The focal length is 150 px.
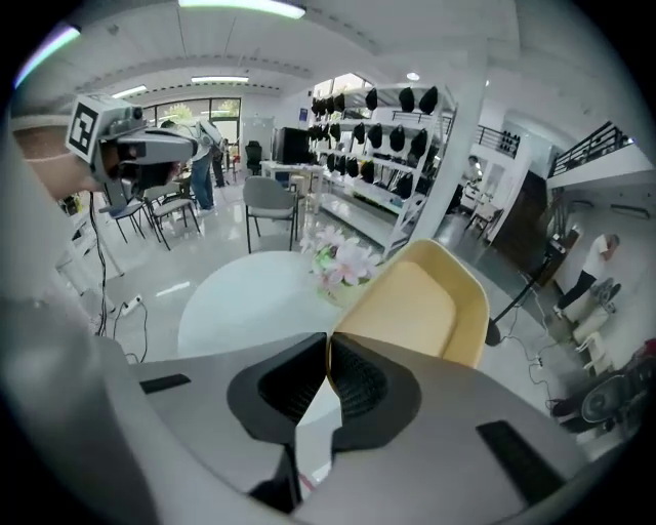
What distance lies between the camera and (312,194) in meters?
3.006

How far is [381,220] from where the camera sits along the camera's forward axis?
235.7cm

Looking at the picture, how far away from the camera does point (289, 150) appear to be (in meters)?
1.864

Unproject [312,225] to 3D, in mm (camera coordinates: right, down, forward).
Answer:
(-256, -503, 2263)

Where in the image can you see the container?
(432, 303)

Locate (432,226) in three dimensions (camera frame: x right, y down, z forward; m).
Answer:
(1.280, -0.410, 1.716)

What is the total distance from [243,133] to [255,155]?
87.1 centimetres

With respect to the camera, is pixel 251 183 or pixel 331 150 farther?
pixel 331 150

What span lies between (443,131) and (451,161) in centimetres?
34.4

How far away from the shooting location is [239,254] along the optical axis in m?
1.574

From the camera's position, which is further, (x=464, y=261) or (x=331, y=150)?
(x=331, y=150)

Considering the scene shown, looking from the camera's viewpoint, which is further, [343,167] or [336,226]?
[336,226]

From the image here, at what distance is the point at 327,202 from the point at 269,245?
145.6 cm

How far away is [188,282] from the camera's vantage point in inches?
46.44

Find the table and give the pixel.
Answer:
(246, 298)

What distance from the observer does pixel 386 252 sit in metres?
1.787

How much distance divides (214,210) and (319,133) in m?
2.170

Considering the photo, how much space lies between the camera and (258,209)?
134.6cm

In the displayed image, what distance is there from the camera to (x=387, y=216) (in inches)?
91.99
